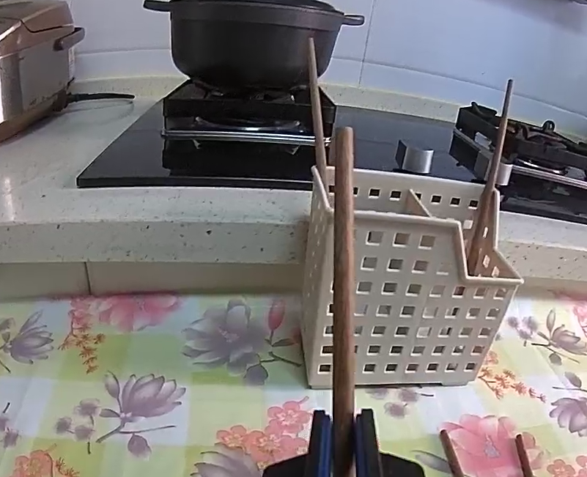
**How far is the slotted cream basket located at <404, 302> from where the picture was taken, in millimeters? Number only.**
293

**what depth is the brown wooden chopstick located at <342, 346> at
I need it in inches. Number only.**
4.9

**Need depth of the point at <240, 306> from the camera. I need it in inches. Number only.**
15.9

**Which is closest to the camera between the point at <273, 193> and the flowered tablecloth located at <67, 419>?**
flowered tablecloth located at <67, 419>

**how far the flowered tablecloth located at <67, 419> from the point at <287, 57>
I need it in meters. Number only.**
0.450

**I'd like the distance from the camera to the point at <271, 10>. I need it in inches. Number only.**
18.8

